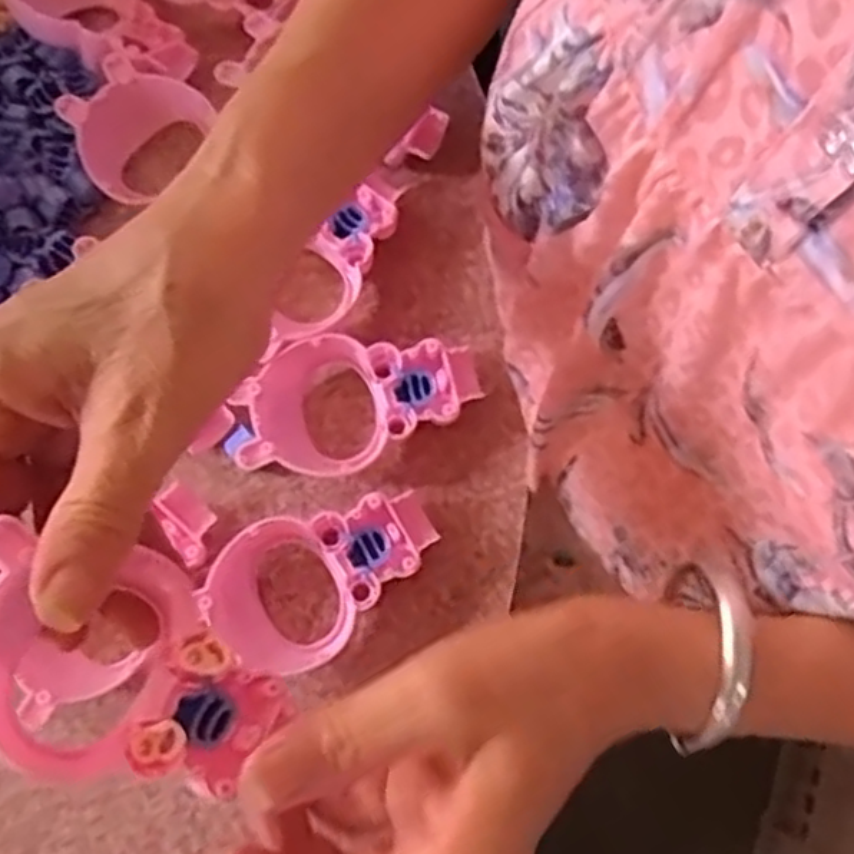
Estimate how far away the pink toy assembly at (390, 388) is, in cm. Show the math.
Endpoints: (252, 380), (481, 396)
True span ≈ 9.8 cm
Span in the image = √((481 − 252)² + (396 − 380)²) = 230 px
Focal length ≈ 880 px
Distance from the camera = focal length × true span ÷ span in the image = 880 × 9.8 ÷ 230 = 37.5 cm
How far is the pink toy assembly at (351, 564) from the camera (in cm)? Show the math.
Endpoints: (240, 664), (413, 491)
True span ≈ 10.0 cm
Span in the image = √((413 − 240)² + (664 − 491)²) = 245 px
Distance from the camera = focal length × true span ÷ span in the image = 880 × 10.0 ÷ 245 = 35.9 cm
